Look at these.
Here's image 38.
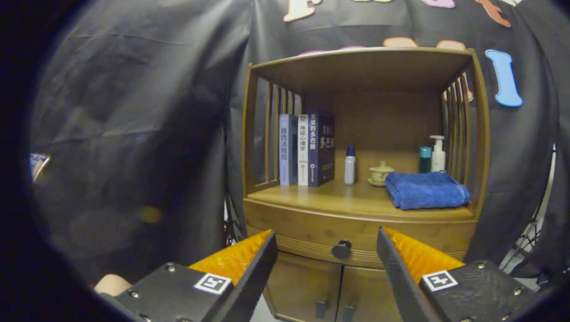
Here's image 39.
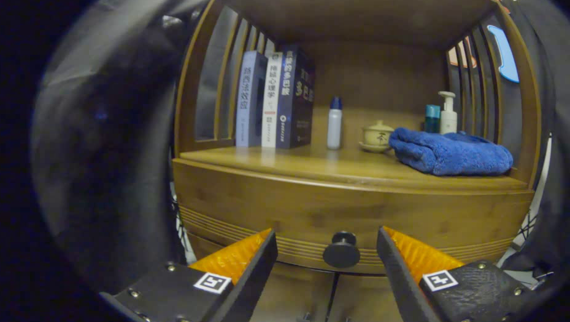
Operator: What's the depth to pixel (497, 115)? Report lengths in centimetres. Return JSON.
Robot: {"result_cm": 19.0}
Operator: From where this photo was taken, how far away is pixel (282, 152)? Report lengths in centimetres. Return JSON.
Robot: {"result_cm": 37.7}
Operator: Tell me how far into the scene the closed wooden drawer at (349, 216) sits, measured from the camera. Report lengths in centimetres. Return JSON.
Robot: {"result_cm": 20.2}
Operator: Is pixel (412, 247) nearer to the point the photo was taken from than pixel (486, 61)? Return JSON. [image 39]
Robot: {"result": true}
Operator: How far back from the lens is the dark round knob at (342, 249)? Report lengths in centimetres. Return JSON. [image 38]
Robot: {"result_cm": 34.6}
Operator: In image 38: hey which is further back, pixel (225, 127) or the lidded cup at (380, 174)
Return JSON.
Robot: {"result": "pixel (225, 127)"}
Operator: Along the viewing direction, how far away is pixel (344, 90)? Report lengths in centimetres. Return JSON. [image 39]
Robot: {"result_cm": 52.5}
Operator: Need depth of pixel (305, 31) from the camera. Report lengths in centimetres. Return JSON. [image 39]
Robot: {"result_cm": 46.3}
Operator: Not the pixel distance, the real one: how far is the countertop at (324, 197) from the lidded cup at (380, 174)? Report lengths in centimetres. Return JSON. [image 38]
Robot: {"result_cm": 20.6}
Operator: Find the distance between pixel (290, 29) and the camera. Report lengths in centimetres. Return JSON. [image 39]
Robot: {"result_cm": 45.4}
